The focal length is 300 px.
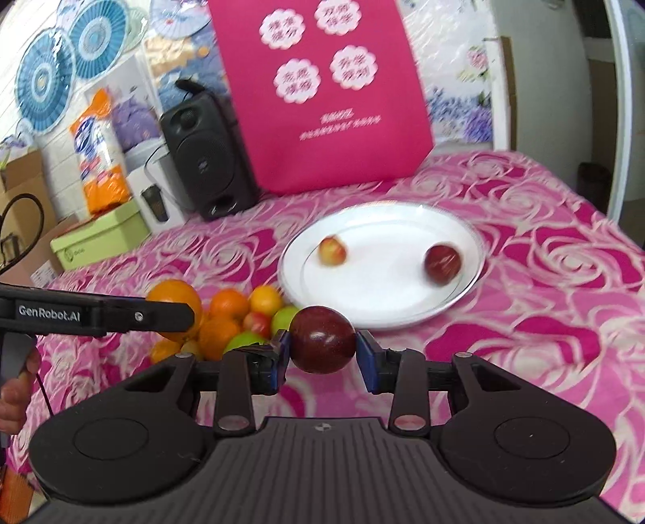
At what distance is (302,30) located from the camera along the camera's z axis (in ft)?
1.19

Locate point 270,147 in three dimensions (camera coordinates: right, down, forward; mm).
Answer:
(-84, -181, 450)

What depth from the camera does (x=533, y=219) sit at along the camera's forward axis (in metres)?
0.30

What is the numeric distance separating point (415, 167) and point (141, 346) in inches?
17.77

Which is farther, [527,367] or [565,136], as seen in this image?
[565,136]

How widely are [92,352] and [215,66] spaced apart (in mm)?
538

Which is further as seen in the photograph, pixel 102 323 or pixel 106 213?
pixel 106 213

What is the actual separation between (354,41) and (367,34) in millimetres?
23

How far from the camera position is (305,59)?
1.262 feet

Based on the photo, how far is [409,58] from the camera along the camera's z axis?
365 mm

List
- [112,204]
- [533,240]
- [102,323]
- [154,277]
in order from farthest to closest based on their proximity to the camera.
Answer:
[112,204]
[154,277]
[533,240]
[102,323]

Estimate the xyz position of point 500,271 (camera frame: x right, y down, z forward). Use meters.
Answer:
(0.170, 0.010, 0.255)

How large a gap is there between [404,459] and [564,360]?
18.5 centimetres

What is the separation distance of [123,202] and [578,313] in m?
0.73

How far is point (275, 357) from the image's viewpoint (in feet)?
0.33

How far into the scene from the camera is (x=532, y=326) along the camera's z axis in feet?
0.62

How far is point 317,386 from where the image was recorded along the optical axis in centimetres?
20.1

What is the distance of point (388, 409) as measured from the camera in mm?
169

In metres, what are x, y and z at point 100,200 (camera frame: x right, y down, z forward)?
(-0.480, -0.132, 0.506)

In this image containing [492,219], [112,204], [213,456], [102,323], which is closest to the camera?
[213,456]

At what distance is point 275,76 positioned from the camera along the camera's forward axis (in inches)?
15.65

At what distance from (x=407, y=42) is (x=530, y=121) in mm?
1440

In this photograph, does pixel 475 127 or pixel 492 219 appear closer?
pixel 492 219
